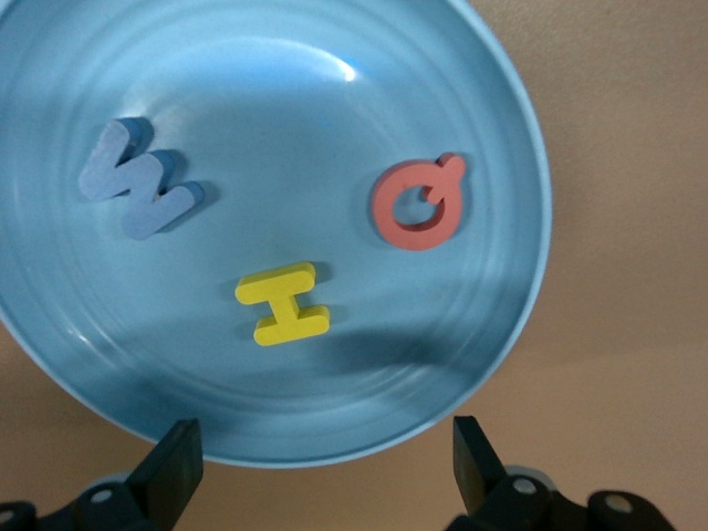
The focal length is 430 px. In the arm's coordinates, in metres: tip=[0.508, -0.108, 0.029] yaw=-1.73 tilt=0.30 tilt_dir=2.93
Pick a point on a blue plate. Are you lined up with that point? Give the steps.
Blue plate: pixel (498, 133)
Where the gripper would land: (332, 376)
Offset right in the picture: about 0.057 m
Offset up in the picture: about 0.104 m
Picture right, in the arm's axes = (cos(yaw), sin(yaw)) = (cos(-1.73), sin(-1.73)) = (-0.159, -0.987)
Picture up, in the arm's axes = (-sin(yaw), cos(yaw)) = (0.987, -0.159)
Move = offset right * picture right + offset up * picture up = 0.057 * (-0.159, -0.987) + 0.104 * (0.987, -0.159) = (0.094, -0.073) m
New position = tip + move = (0.508, -0.108) + (0.094, -0.073) = (0.602, -0.181) m
Length of the move = sqrt(0.094^2 + (-0.073)^2) = 0.119 m
Lined up (within 0.02 m)? 0.119 >= 0.02, so no
